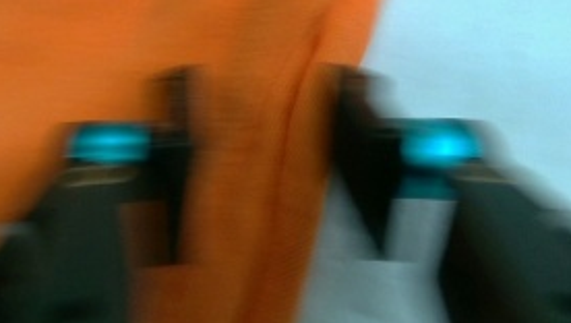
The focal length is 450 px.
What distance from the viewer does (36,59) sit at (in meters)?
0.108

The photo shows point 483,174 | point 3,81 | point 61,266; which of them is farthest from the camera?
point 3,81

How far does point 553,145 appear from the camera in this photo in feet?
0.420

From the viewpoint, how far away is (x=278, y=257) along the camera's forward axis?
0.315ft

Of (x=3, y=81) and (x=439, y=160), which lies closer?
(x=439, y=160)

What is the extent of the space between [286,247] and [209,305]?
0.064 ft

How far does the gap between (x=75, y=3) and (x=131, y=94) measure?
1.42 inches

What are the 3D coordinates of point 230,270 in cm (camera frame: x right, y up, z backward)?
(-1.1, -2.2, -9.2)

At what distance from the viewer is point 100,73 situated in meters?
0.107

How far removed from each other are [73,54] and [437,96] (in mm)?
98

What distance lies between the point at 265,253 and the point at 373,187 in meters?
0.027

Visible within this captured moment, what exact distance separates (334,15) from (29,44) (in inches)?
3.18

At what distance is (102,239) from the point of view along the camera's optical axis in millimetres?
59

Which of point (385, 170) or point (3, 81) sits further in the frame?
point (3, 81)

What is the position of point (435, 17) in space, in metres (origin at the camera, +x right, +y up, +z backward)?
(0.044, 0.043, -0.137)

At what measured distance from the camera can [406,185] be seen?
0.084m

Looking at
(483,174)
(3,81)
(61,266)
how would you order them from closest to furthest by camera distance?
(61,266)
(483,174)
(3,81)

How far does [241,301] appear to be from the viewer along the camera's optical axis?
9.2 centimetres

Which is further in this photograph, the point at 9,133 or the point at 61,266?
the point at 9,133

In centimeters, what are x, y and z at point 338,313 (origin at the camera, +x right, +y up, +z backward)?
(1.0, -3.1, -9.8)

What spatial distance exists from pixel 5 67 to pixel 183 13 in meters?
0.049

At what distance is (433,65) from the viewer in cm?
13.0

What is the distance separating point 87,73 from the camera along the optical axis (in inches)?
4.20
